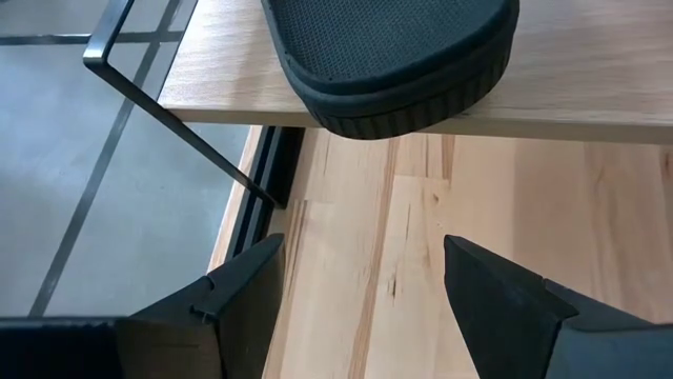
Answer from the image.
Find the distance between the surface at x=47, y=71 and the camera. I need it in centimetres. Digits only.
191

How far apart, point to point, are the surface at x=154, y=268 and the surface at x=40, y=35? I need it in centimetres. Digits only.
184

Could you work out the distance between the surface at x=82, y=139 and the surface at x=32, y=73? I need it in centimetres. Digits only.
72

